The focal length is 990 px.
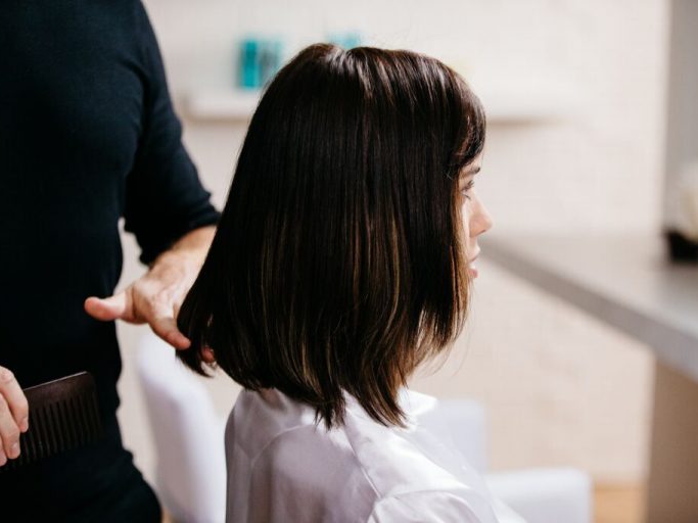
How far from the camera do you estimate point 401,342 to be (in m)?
0.94

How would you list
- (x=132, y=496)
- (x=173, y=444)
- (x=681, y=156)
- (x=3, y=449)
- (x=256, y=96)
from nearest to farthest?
(x=3, y=449) → (x=132, y=496) → (x=173, y=444) → (x=681, y=156) → (x=256, y=96)

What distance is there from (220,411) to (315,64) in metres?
2.48

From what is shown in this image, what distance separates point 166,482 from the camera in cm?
188

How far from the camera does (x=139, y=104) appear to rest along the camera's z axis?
1.20 meters

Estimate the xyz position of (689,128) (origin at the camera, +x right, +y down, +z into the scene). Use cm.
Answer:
(75, -29, 217)

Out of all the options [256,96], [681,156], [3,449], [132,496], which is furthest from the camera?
[256,96]

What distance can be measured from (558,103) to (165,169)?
213 cm

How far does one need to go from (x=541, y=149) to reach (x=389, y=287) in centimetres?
245

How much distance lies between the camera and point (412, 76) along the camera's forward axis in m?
0.89

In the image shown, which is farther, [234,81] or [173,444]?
[234,81]

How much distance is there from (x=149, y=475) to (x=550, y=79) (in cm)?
186

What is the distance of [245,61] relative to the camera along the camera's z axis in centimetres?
298

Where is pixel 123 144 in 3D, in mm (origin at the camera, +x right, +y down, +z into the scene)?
(-263, -136, 1154)

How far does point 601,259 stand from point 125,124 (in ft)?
3.77

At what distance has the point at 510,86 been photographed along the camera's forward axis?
3156mm

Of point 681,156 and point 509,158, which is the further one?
point 509,158

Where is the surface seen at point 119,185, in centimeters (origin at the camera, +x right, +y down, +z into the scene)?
(-27, -9, 117)

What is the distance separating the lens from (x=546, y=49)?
319cm

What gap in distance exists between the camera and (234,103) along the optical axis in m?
2.95

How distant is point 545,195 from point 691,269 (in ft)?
4.41

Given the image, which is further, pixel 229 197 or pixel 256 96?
pixel 256 96

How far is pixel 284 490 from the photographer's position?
913 millimetres
